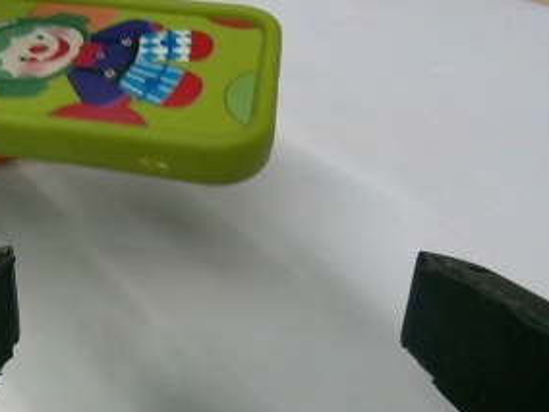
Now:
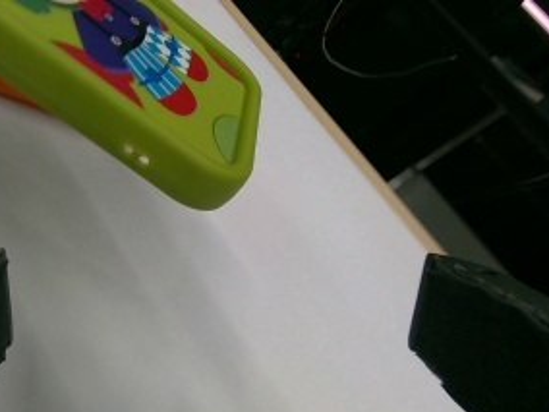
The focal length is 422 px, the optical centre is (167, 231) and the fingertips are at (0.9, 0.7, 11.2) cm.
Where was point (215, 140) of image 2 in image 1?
[228, 109]
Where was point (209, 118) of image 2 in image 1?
[220, 90]
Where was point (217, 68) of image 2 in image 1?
[225, 31]
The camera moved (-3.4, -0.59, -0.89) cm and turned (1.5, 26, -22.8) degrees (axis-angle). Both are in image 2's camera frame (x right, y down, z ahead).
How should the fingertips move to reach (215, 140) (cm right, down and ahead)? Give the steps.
In image 1: (228, 109)
Lens distortion: small
Without the rotation = (228, 109) rotated by (-1.5, -26, 22.8) degrees = (79, 114)
Disparity in x = 79 - 215 = -136 px
Pixels from centre = 79 - 167 = -88 px
Depth = (focal length * move right - pixels from centre * move ahead) / disparity = (422 * (-3.4) - (-88) * (-0.89)) / (-136) = (-1434.8 - 78.32) / (-136) = -1513.12 / (-136) = 11.1 cm
Right of the camera = (x - centre x) * depth / focal length = (215 - 167) * 11.1 / 422 = 1.3 cm
Down from the camera = (y - centre y) * depth / focal length = (140 - 231) * 11.1 / 422 = -2.4 cm
From the fingertips = (right, down, depth) - fingertips = (1.3, -2.4, 11.1) - (0.9, 0.7, 11.2) = (0.4, -3.1, -0.1) cm
Between the fingers? no
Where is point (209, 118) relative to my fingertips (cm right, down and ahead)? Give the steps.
In image 1: (220, 90)
Lens distortion: small
Without the rotation = (220, 90) rotated by (-1.5, -26, 22.8) degrees = (80, 93)
Disparity in x = 80 - 209 = -129 px
Pixels from centre = 80 - 167 = -87 px
Depth = (focal length * move right - pixels from centre * move ahead) / disparity = (422 * (-3.4) - (-87) * (-0.89)) / (-129) = (-1434.8 - 77.43) / (-129) = -1512.23 / (-129) = 11.7 cm
Right of the camera = (x - centre x) * depth / focal length = (209 - 167) * 11.7 / 422 = 1.2 cm
Down from the camera = (y - centre y) * depth / focal length = (118 - 231) * 11.7 / 422 = -3.1 cm
From the fingertips = (right, down, depth) - fingertips = (1.2, -3.1, 11.7) - (0.9, 0.7, 11.2) = (0.3, -3.8, 0.5) cm
Between the fingers? no
